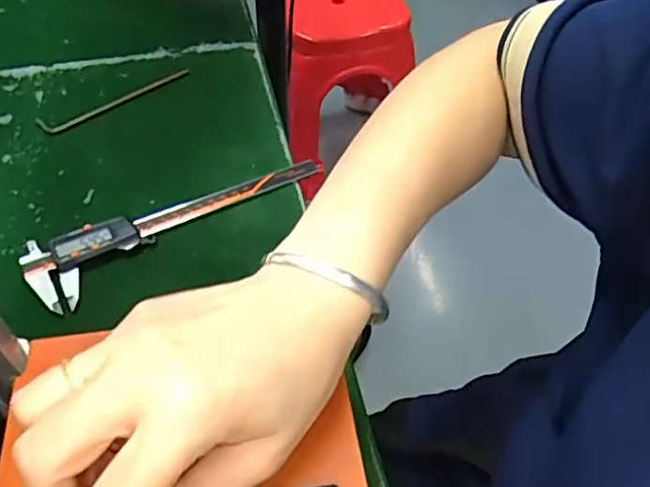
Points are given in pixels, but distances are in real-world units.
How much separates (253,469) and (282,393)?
0.031 meters

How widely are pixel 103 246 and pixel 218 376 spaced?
0.270 m

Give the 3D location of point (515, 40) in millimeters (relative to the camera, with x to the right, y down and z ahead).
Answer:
(97, -103, 305)

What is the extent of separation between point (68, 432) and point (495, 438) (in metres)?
0.313

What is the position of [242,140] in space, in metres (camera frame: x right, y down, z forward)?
(-0.073, -0.091, 0.527)

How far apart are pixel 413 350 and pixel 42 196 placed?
669 mm

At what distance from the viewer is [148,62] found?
588 millimetres

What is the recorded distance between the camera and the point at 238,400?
188 millimetres

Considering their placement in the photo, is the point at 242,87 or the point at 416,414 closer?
the point at 416,414

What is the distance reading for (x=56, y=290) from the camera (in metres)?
0.408

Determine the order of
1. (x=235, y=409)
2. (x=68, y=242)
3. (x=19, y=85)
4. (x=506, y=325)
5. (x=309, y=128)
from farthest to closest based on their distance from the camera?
(x=309, y=128) → (x=506, y=325) → (x=19, y=85) → (x=68, y=242) → (x=235, y=409)

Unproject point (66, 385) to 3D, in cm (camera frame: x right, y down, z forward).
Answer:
(-8.4, 4.6, 19.2)

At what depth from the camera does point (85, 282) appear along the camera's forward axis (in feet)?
1.355

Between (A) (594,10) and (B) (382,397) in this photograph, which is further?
(B) (382,397)

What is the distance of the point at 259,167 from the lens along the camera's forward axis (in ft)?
1.645

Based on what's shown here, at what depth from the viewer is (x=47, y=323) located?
392mm

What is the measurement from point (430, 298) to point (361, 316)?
0.730 meters

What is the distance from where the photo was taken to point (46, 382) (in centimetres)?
19.4

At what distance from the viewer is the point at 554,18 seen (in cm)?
29.5

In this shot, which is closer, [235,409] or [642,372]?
[235,409]

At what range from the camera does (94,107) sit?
0.546 m

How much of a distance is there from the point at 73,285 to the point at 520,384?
0.331 m

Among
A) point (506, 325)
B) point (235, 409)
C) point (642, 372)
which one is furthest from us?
point (506, 325)
